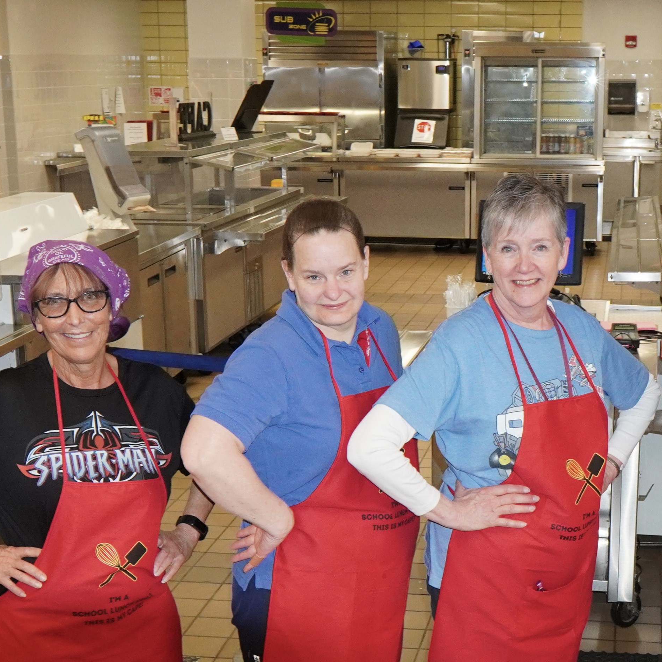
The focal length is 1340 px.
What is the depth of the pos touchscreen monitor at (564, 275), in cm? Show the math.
Edge pixels: (480, 243), (585, 243)
Physical size ≈ 32.6 cm
Size in the image = 585 - 480 = 105 px
Depth = focal length × physical size / size in the image = 1340 × 32.6 / 105 = 416.0 cm
